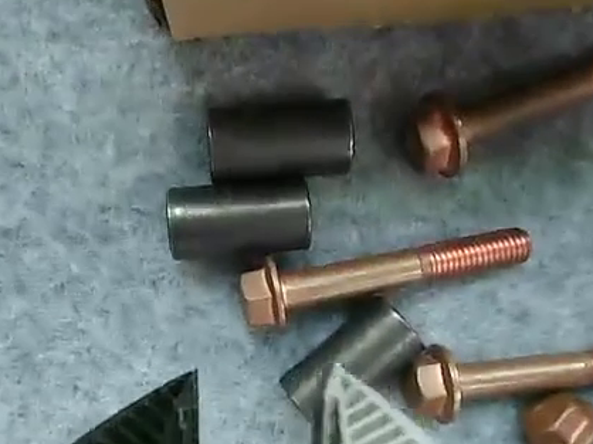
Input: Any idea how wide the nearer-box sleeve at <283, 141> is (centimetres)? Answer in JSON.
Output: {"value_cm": 1.7}
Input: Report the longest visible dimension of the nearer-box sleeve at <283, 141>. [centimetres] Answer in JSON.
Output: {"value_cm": 3.2}
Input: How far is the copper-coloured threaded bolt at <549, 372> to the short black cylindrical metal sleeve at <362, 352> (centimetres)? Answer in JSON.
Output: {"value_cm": 4.9}
